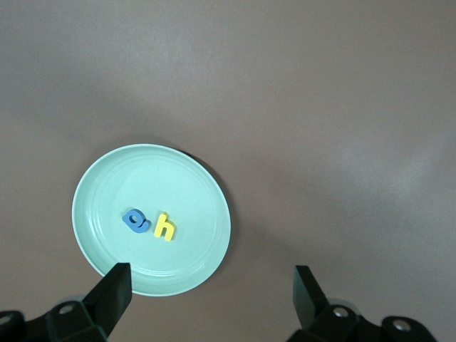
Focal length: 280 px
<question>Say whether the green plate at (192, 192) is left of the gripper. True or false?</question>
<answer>true</answer>
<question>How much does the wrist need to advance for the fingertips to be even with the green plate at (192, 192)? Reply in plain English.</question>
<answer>Ignoring sideways offset, the green plate at (192, 192) is ahead of the fingertips along the gripper's pointing direction by 18.9cm.</answer>
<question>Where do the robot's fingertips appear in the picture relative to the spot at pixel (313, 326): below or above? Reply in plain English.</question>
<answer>In the picture, the robot's fingertips are above the spot at pixel (313, 326).</answer>
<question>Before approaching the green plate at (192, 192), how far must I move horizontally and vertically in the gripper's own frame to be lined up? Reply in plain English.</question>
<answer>In the end effector's frame, pointing the fingers straight at the green plate at (192, 192) calls for a shift of 3.7cm to the left and 2.2cm up.</answer>
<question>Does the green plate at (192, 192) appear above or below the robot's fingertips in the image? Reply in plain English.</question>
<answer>The green plate at (192, 192) appears above the robot's fingertips in the image.</answer>
